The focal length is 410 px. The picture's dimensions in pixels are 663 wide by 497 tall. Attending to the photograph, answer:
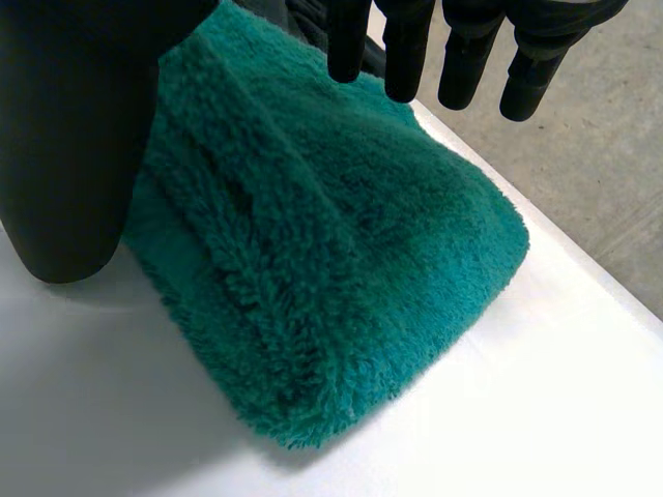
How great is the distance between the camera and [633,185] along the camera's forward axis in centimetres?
58.8

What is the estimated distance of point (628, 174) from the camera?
0.59 metres

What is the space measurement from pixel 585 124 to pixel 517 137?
103 mm

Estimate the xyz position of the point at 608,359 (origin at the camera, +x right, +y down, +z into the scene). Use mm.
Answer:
(192, 79, 277)

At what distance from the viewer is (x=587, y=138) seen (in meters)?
0.63

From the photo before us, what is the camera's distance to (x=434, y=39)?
0.82 meters

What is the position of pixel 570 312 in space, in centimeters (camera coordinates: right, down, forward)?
(18.3, 5.1, 30.6)

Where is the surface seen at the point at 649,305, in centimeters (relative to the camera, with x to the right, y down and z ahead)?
(45.4, 8.6, 57.1)

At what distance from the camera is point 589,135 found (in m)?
0.63

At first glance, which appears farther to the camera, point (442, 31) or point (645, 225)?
point (442, 31)

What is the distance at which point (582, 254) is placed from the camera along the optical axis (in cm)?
59.3

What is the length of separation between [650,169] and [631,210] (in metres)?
0.06

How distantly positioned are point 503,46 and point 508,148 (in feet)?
0.61

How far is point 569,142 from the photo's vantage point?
2.120ft

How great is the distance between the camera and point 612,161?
0.60 m

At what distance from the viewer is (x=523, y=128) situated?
2.276 feet

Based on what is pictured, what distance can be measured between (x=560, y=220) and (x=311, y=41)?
18.54 inches

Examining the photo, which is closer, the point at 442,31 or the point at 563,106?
the point at 563,106

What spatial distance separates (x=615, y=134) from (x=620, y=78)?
83 mm

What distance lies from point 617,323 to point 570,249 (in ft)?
0.73
